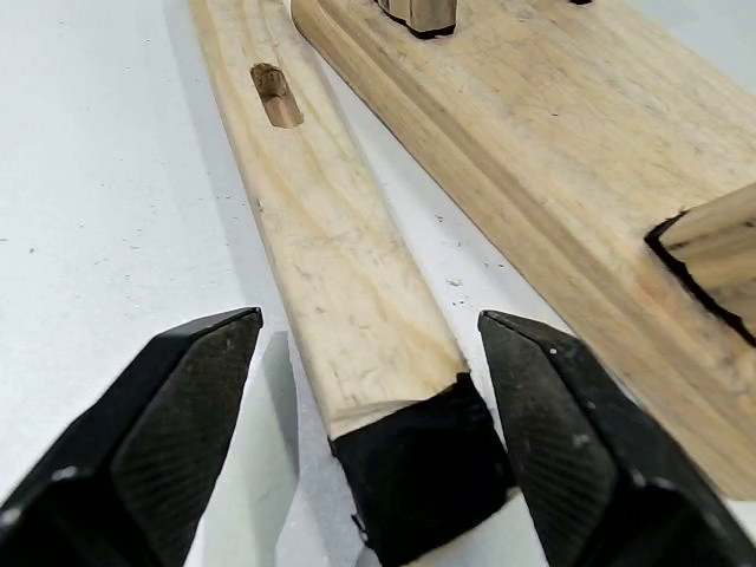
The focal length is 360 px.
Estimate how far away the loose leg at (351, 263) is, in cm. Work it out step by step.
Physical span ≈ 3.8 cm
Endpoints: (279, 289), (404, 245)
Span in the image = √((404 − 279)² + (289 − 245)²) = 133 px
Distance from the camera = focal length × physical span / span in the image = 360 × 3.8 / 133 = 10.3 cm
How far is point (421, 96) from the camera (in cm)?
13.2
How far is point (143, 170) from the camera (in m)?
0.13
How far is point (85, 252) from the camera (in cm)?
11.4
